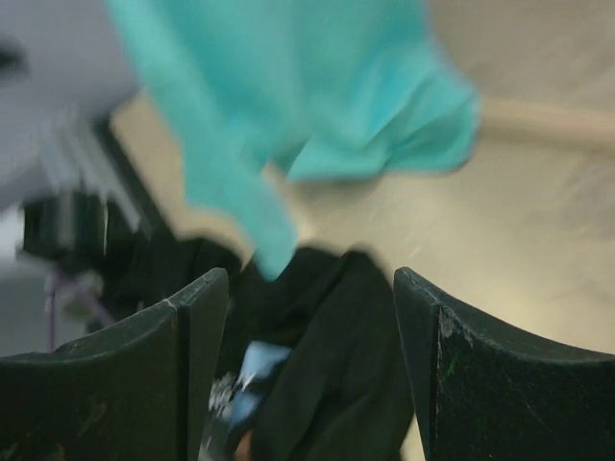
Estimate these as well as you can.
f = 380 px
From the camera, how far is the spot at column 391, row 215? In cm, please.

around 47.5 centimetres

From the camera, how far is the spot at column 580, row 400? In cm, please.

around 5.0 centimetres

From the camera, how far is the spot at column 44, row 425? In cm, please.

around 5.4 centimetres

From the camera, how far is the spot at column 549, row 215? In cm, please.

around 44.1 centimetres

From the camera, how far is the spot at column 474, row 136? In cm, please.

around 49.0 centimetres

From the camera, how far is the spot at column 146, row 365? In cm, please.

around 7.8 centimetres

